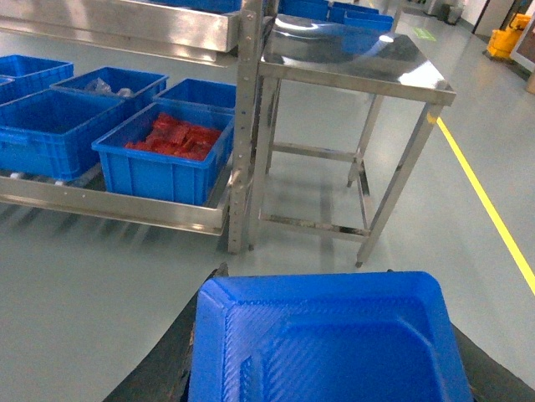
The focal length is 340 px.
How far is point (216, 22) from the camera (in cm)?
71.0
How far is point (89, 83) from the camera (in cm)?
159.7
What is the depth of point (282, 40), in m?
1.11
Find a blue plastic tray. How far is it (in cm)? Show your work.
Pixel: (326, 343)
Edge pixels: (196, 336), (454, 336)
Size in the image = 454 − 196 = 258 px
Real size ≈ 4.9 cm
Distance from the camera = focal length × real size / size in the image = 340 × 4.9 / 258 = 6.5 cm
